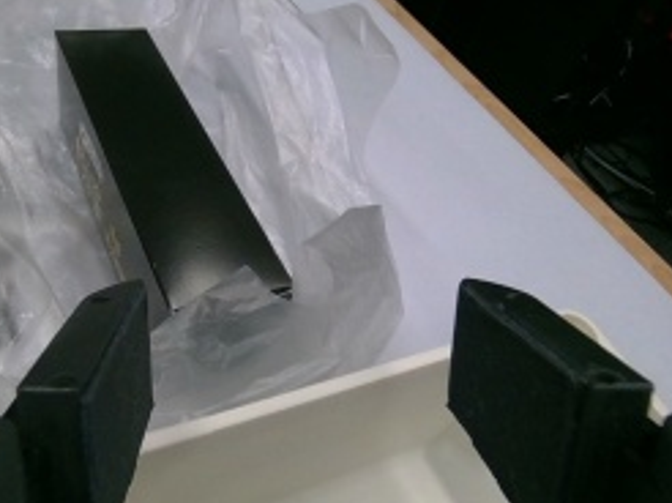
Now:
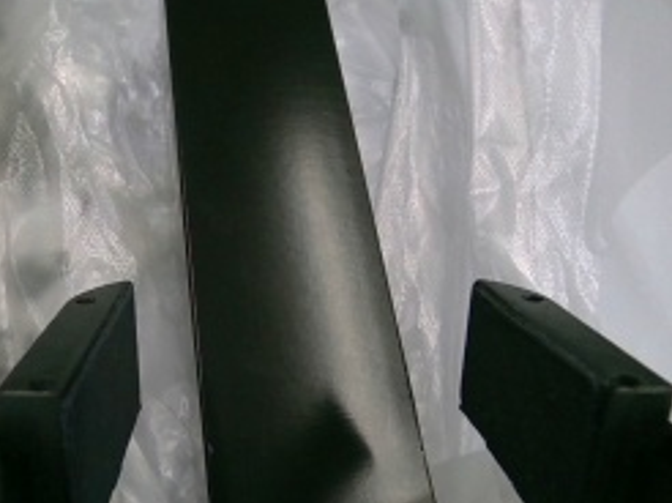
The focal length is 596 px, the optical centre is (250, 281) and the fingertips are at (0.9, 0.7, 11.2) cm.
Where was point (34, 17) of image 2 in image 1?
out of view
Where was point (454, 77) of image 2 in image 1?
[256, 107]
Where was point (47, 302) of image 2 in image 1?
[17, 268]
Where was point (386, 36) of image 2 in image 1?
[209, 93]
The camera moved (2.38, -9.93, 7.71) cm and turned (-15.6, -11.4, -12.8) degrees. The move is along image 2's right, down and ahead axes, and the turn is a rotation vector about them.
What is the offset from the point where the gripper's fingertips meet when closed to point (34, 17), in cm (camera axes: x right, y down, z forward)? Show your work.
In image 1: out of view, so can't triangulate
Depth ~ 19.3 cm
Right of the camera = (x - centre x) * depth / focal length = (34 - 250) * 19.3 / 596 = -7.0 cm
Down from the camera = (y - centre y) * depth / focal length = (17 - 281) * 19.3 / 596 = -8.5 cm
Offset = (right, down, depth) - fingertips = (-7.0, -8.5, 19.3) - (0.9, 0.7, 11.2) = (-7.9, -9.2, 8.1) cm
Between the fingers? no
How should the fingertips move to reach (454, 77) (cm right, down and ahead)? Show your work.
In image 1: (256, 107)
Lens distortion: small
Without the rotation = (256, 107) rotated by (15.6, 11.4, 12.8) degrees = (451, -76)
Shift in y = -76 - 77 = -153 px
Pixels from centre = -76 - 281 = -357 px
Depth = (focal length * move down - pixels from centre * move ahead) / shift = (596 * (-9.93) - (-357) * 7.71) / (-153) = (-5918.28 - (-2752.47)) / (-153) = -3165.81 / (-153) = 20.7 cm
Right of the camera = (x - centre x) * depth / focal length = (454 - 250) * 20.7 / 596 = 7.1 cm
Down from the camera = (y - centre y) * depth / focal length = (77 - 281) * 20.7 / 596 = -7.1 cm
Offset = (right, down, depth) - fingertips = (7.1, -7.1, 20.7) - (0.9, 0.7, 11.2) = (6.2, -7.8, 9.5) cm
Between the fingers? no
